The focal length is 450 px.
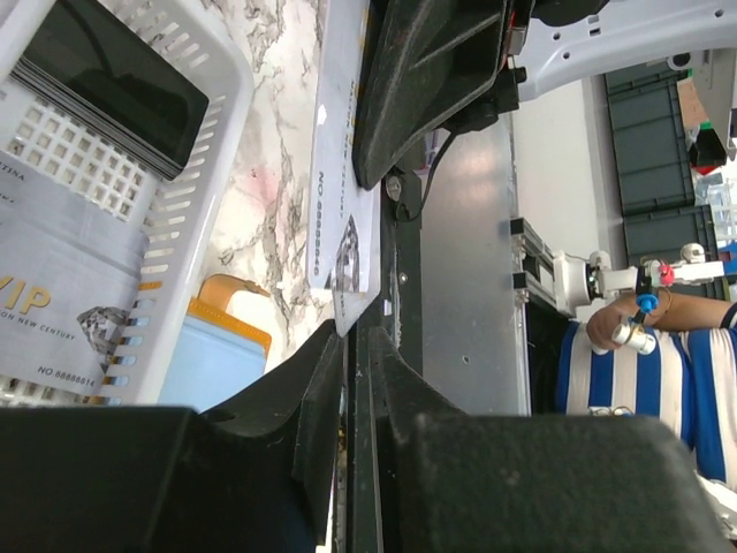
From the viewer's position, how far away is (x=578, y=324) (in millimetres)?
1133

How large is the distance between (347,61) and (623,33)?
1.154 feet

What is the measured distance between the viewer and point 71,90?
0.211 metres

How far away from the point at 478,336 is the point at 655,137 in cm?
202.9

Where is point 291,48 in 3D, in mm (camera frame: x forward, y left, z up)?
(378, 67, 196)

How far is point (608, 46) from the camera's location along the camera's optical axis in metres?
0.372

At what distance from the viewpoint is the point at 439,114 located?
159mm

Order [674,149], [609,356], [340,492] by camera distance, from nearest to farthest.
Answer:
[340,492] → [609,356] → [674,149]

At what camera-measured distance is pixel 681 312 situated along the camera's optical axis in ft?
3.581

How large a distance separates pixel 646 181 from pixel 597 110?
0.479m

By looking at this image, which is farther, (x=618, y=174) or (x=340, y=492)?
(x=618, y=174)

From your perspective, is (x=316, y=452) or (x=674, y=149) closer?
(x=316, y=452)

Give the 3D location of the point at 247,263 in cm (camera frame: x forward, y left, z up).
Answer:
(31.0, 8.6, 1.3)

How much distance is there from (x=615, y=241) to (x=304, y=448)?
93.91 inches

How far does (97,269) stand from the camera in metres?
0.212

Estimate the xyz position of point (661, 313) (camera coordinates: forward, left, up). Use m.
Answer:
(1.110, -0.721, -0.079)

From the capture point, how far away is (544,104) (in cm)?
247.6

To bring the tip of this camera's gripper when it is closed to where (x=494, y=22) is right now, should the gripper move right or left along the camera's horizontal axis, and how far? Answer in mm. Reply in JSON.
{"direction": "right", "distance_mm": 49}

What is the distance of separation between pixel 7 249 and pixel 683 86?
2675 mm

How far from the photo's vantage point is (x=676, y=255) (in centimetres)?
198.8

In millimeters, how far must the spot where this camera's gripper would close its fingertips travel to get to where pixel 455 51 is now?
111

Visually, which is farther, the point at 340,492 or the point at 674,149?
the point at 674,149

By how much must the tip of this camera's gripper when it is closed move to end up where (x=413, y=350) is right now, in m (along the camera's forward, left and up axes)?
(0.345, -0.053, -0.056)

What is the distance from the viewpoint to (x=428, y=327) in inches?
20.94

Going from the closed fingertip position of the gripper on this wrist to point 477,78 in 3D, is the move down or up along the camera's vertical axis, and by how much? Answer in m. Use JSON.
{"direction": "up", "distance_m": 0.096}

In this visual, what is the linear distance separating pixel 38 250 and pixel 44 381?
5.6 centimetres

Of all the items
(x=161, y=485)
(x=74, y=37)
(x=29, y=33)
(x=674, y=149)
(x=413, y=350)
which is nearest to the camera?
(x=161, y=485)
